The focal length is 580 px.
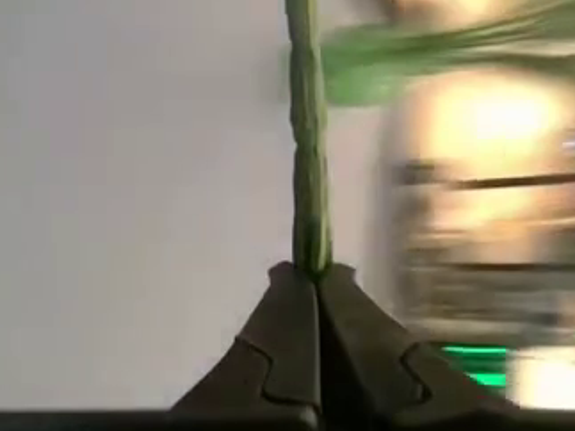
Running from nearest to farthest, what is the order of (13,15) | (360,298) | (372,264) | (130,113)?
(360,298)
(13,15)
(130,113)
(372,264)

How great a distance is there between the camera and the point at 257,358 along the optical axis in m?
0.069

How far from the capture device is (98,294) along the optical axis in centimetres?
31.0

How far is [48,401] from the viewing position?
0.926ft

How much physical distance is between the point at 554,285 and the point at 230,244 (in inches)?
101.43

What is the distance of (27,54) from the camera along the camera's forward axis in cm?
27.5

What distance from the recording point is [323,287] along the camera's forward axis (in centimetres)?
9.5

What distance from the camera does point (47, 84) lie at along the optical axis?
285 mm

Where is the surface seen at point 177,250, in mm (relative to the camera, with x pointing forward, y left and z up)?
(362, 70, -22)

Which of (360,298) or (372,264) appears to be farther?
(372,264)

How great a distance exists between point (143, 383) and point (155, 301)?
0.157ft

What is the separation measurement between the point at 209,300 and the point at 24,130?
0.551ft

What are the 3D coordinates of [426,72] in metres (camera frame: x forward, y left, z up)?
(0.486, -0.117, 0.122)

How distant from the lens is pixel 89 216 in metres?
0.306

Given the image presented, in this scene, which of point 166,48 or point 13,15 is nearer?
point 13,15

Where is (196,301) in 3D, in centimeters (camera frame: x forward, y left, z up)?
(37.6, 6.0, -5.6)

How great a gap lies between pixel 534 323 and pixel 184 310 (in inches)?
103.58

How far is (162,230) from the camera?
352 millimetres

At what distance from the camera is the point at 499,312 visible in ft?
8.877

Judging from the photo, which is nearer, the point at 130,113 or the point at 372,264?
the point at 130,113

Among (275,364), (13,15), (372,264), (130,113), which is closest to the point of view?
(275,364)

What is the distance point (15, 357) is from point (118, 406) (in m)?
0.073
